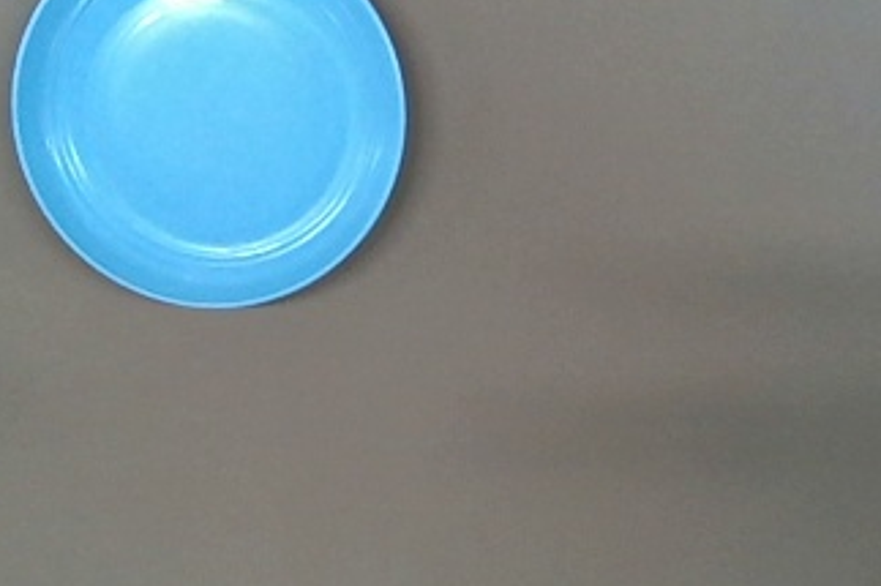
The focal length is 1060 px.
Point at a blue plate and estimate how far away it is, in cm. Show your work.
Position in the image: (205, 104)
Opposite edges: (15, 110), (405, 110)
Size in pixels = 405 − 15 = 390 px
True size ≈ 19.8 cm
Depth = focal length × true size ÷ size in pixels = 1060 × 19.8 ÷ 390 = 53.8 cm
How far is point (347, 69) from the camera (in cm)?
53.8
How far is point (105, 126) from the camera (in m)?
0.55
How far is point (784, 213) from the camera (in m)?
0.56
